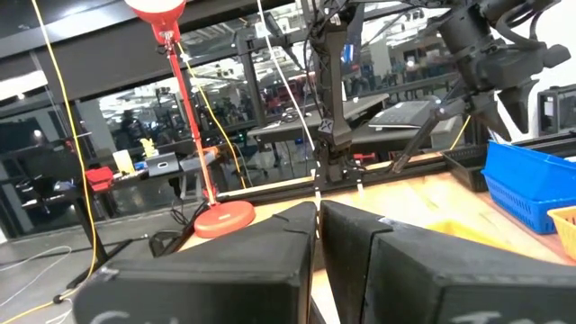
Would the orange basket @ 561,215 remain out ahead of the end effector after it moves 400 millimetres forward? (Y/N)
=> N
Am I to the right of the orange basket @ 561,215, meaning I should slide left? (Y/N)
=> N
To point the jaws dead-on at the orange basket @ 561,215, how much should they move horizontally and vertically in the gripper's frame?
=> right by 321 millimetres, down by 124 millimetres
